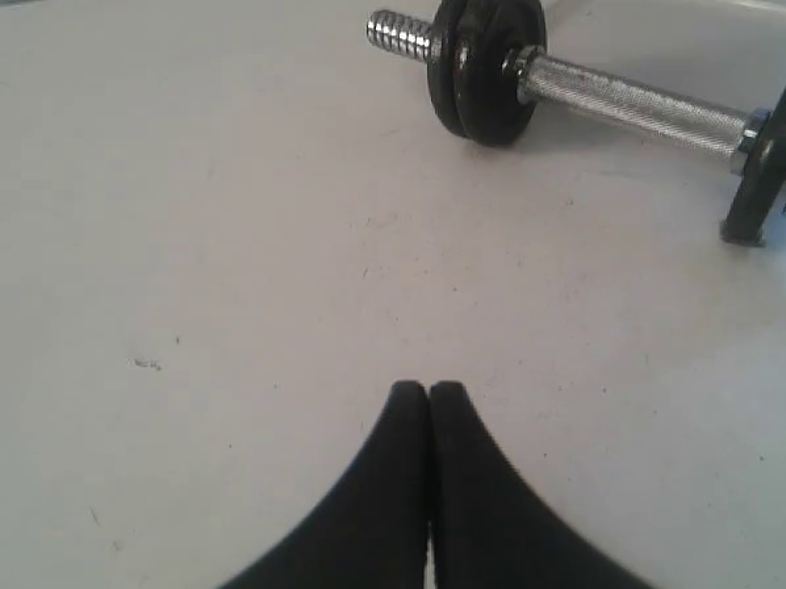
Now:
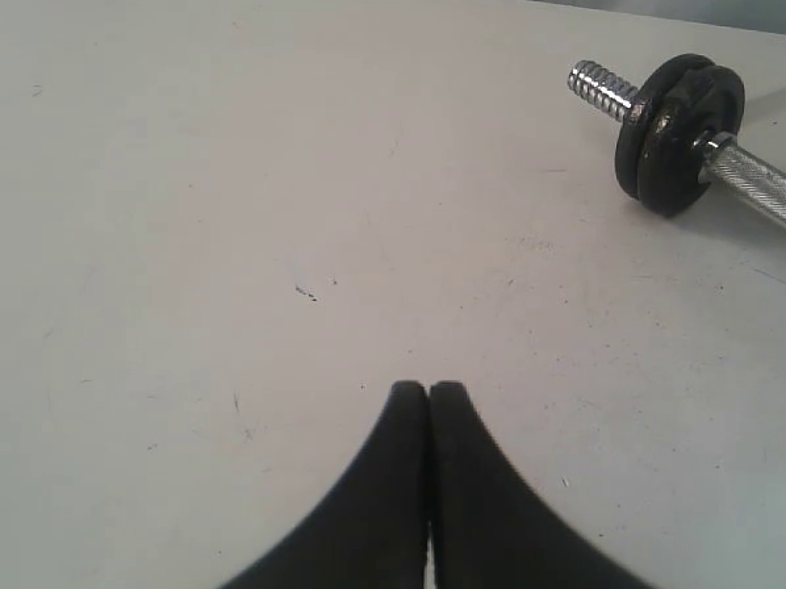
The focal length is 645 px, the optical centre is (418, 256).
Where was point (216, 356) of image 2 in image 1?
[56, 476]
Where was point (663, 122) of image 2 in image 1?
[463, 56]
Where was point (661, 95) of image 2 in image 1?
[453, 27]
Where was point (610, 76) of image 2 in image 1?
[407, 20]
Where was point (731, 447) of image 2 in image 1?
[614, 364]
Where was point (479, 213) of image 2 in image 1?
[317, 207]
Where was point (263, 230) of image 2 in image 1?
[82, 309]
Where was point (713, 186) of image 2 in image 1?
[538, 101]
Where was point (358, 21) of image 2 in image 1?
[141, 34]
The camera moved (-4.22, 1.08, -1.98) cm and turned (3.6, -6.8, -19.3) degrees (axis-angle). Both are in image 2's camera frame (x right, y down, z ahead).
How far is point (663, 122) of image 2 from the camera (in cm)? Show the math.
In image 1: (463, 56)
Lens distortion: small
With the camera's turn undone = (463, 56) rotated by (-3.6, 6.8, 19.3) degrees = (596, 134)
Disparity in x = 596 - 663 = -67 px
Pixels from centre = 596 - 418 = 178 px
Depth = (focal length · move right - pixels from centre · move ahead) / disparity = (645 · (-4.22) - 178 · (-1.98)) / (-67) = (-2721.9 - (-352.44)) / (-67) = -2369.46 / (-67) = 35.4 cm
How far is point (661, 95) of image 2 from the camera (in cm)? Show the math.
In image 1: (453, 27)
Lens distortion: small
With the camera's turn undone = (453, 27) rotated by (-3.6, 6.8, 19.3) degrees = (595, 104)
Disparity in x = 595 - 661 = -66 px
Pixels from centre = 595 - 418 = 177 px
Depth = (focal length · move right - pixels from centre · move ahead) / disparity = (645 · (-4.22) - 177 · (-1.98)) / (-66) = (-2721.9 - (-350.46)) / (-66) = -2371.44 / (-66) = 35.9 cm
